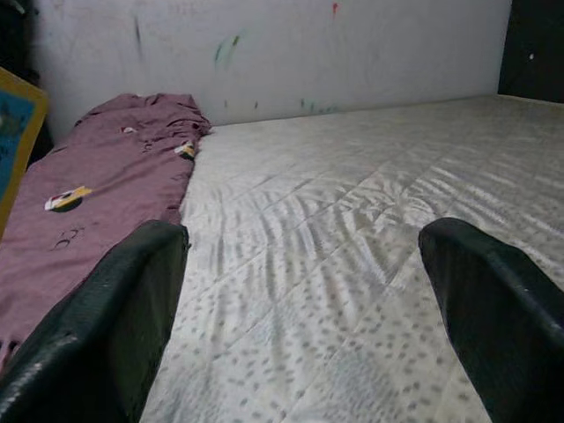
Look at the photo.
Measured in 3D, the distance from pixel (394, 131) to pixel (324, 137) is 21.1 cm.
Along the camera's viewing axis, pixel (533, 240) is 48.4 cm out.
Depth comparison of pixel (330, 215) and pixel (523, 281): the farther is pixel (330, 215).
